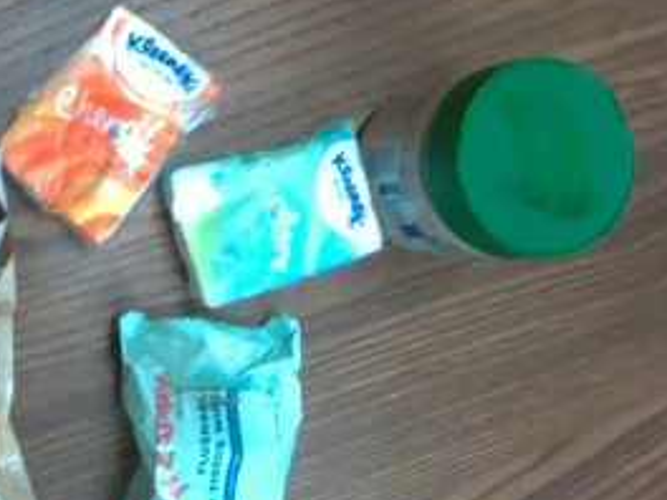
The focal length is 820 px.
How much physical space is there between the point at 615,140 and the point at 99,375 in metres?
0.200

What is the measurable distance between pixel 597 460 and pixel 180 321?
20.1 centimetres

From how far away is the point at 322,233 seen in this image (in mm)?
307

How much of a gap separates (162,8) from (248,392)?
15.1cm

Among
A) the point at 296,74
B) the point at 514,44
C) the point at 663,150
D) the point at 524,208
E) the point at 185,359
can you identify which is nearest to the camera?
the point at 524,208

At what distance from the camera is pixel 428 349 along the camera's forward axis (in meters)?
0.358

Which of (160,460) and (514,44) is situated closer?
(160,460)

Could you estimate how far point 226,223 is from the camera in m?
0.295

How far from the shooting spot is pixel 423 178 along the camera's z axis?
0.286 meters

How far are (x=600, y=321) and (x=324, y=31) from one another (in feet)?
0.583

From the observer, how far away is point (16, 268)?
0.962 ft

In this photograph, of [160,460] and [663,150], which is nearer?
[160,460]

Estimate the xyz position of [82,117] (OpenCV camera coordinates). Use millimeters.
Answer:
(-88, -46, 276)

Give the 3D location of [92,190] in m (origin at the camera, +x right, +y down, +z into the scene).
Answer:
(-0.084, -0.020, 0.275)

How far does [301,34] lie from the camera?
334 mm

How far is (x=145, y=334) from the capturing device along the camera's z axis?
0.297m

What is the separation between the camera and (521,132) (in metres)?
0.274

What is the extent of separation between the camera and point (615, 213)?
0.288 meters

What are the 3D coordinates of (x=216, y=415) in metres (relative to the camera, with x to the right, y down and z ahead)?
(-0.042, 0.059, 0.291)

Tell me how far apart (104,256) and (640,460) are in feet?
0.846

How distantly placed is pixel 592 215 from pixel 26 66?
0.206 meters

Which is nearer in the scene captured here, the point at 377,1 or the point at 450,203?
the point at 450,203

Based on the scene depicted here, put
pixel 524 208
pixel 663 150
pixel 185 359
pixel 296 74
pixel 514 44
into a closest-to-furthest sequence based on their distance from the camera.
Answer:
pixel 524 208 < pixel 185 359 < pixel 296 74 < pixel 514 44 < pixel 663 150
